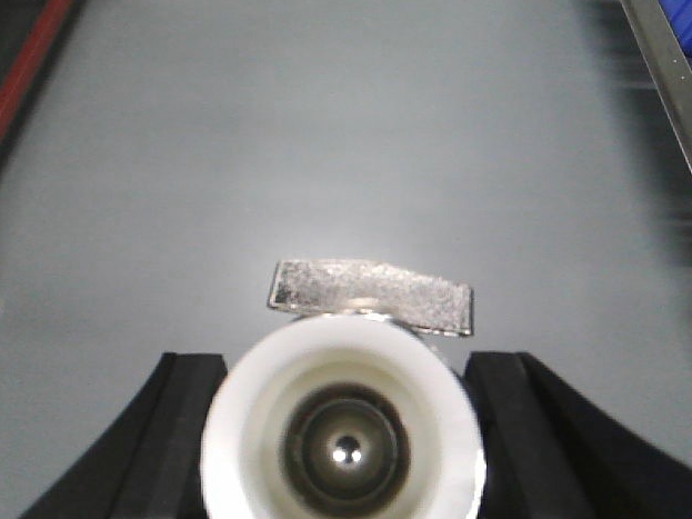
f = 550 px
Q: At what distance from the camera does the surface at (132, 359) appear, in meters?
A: 1.209 meters or so.
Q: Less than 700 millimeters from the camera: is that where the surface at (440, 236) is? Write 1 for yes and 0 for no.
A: 0
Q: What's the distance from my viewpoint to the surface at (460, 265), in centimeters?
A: It's roughly 135.5 centimeters from the lens.
